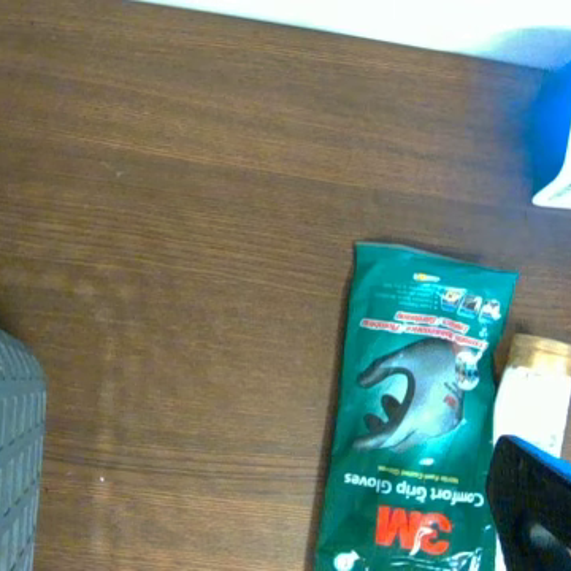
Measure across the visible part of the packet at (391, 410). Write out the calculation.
Real size ≈ 12.7 cm
Opposite edges: (337, 406), (491, 419)
Size in the image = √((491 - 337)² + (419 - 406)²) = 155 px
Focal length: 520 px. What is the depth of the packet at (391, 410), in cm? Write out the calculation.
Depth = focal length · real size / size in the image = 520 · 12.7 / 155 = 42.6 cm
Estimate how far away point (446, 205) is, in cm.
47.4
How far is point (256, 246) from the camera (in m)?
0.454
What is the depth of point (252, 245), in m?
0.454
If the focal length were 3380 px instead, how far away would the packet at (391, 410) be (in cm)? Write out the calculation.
Depth = focal length · real size / size in the image = 3380 · 12.7 / 155 = 276.9 cm
